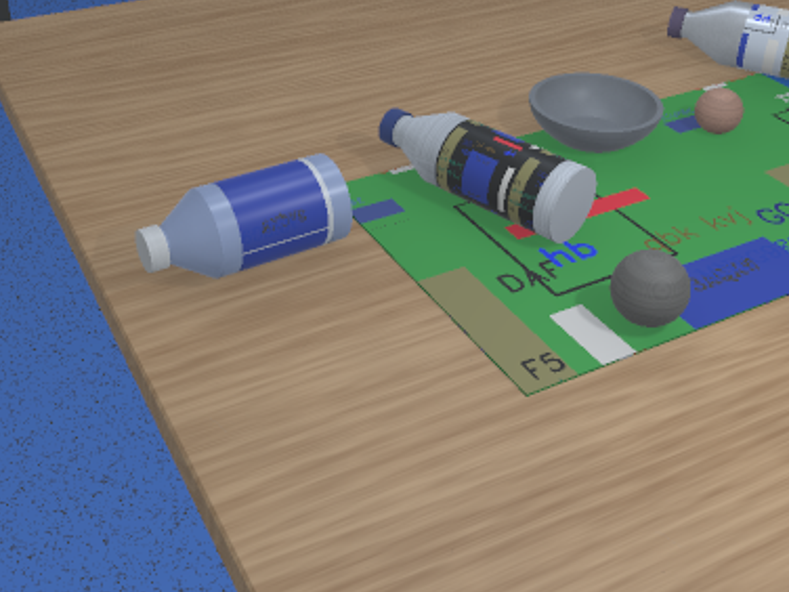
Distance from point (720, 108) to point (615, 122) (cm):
8.7cm
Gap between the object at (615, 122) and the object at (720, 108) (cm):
3.5cm
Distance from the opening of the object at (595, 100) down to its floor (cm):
3.0cm
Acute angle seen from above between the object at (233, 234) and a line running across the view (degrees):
32°
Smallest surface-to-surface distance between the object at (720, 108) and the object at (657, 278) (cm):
24.5cm
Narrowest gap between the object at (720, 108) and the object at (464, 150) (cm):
18.3cm
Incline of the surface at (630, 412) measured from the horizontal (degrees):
0°
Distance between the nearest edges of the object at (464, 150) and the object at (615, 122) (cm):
6.5cm
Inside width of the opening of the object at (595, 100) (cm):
10.2cm
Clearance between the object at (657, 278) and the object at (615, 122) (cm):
17.4cm
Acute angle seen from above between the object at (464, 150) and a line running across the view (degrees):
42°
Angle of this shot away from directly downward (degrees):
53°
